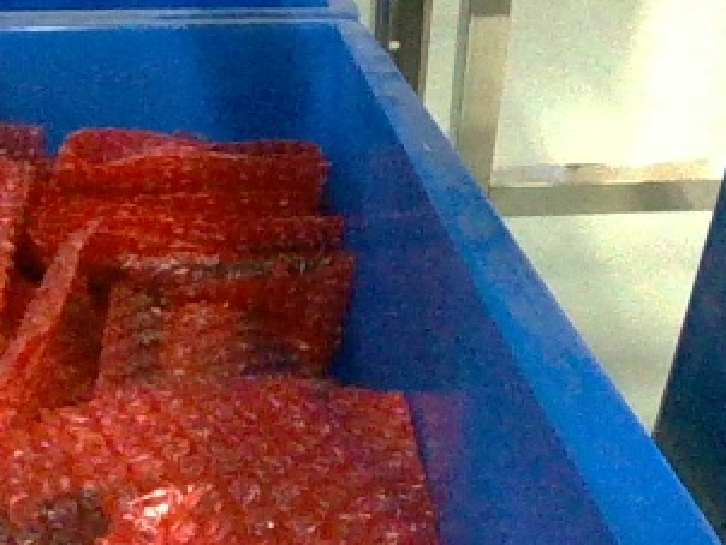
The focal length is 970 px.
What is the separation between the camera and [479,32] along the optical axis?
2.797 ft

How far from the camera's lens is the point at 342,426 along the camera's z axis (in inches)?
11.70

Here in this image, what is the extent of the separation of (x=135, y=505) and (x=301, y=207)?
9.50 inches

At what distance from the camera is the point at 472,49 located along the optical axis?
0.864 metres

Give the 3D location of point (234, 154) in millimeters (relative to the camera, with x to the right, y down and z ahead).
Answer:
(-64, -58, 471)

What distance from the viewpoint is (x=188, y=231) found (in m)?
0.449

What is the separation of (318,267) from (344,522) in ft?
0.684

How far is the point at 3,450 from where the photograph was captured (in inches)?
11.09

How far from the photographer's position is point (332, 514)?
264 mm

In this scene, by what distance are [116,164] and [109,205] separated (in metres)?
0.020

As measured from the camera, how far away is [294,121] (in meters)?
0.553

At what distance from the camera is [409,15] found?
2.819ft

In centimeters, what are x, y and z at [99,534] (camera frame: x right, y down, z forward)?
(-7.0, 7.0, 25.5)

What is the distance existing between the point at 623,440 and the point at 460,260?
0.075 m

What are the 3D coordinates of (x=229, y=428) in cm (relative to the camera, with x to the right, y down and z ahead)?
(-4.0, 4.6, 28.8)

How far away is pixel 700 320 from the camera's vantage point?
283mm

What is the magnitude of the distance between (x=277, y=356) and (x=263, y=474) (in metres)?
0.165

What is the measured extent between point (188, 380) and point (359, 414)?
96mm
